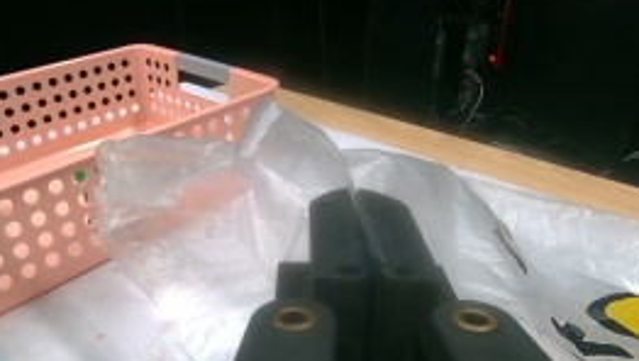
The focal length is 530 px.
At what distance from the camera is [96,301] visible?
1.048 ft

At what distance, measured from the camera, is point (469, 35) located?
6.348ft

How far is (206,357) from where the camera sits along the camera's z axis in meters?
0.28

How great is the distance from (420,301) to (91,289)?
0.30 m

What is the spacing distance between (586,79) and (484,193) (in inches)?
57.21

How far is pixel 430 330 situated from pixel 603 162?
179.8 cm

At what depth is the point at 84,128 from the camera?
0.52 m

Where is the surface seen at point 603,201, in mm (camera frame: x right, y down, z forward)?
(230, 17, 431)

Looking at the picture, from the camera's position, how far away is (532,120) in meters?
1.87

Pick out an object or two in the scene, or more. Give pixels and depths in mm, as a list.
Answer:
- basket [37, 147]: 489 mm

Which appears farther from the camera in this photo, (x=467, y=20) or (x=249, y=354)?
(x=467, y=20)

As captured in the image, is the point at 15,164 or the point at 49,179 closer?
the point at 49,179

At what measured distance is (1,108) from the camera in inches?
17.97

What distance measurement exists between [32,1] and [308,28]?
0.74m

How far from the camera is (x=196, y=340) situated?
0.946 feet

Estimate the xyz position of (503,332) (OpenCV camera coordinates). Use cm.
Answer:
(2.4, 2.0, 6.8)

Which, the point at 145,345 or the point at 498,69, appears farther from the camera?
the point at 498,69

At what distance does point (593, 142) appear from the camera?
1.68m
